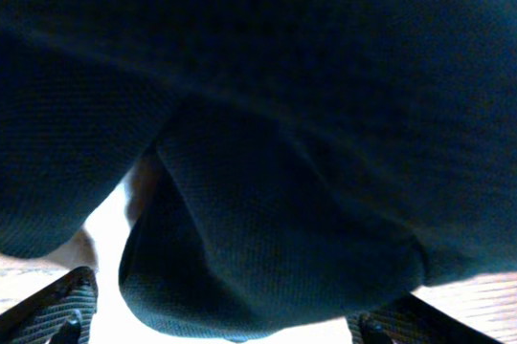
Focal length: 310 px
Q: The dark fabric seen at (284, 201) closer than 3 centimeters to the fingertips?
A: No.
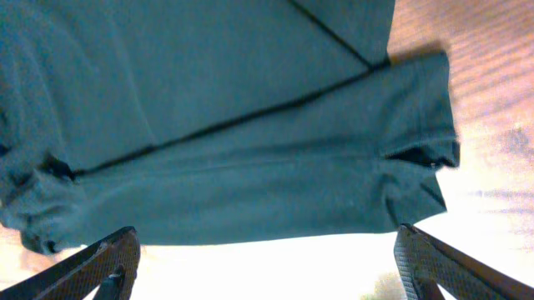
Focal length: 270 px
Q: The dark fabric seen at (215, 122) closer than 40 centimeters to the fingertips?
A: Yes.
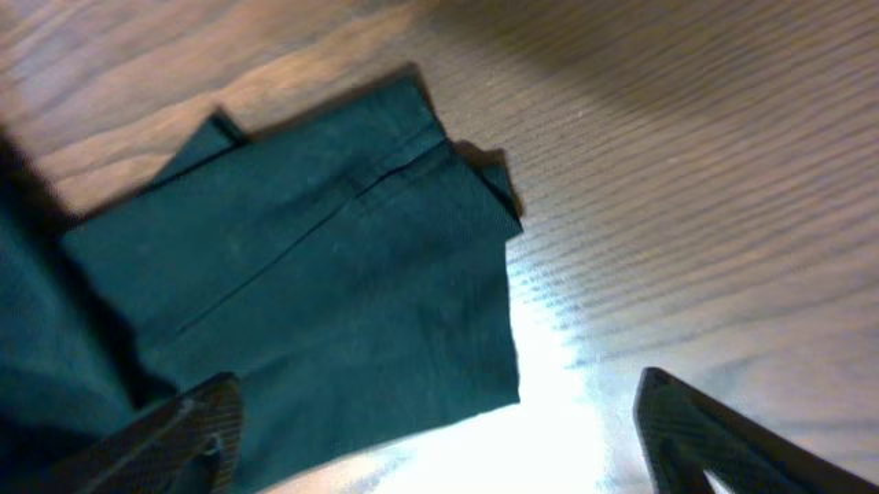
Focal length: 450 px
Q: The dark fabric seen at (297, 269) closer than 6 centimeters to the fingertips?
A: No.
